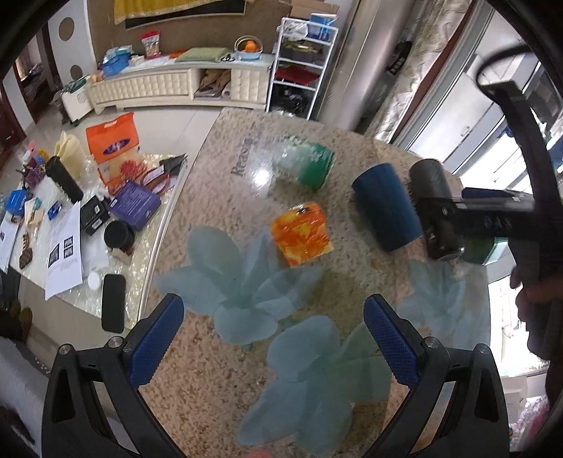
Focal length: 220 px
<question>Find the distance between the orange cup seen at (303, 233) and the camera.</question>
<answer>approx. 230 mm</answer>
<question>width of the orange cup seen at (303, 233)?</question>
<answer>approx. 62 mm</answer>
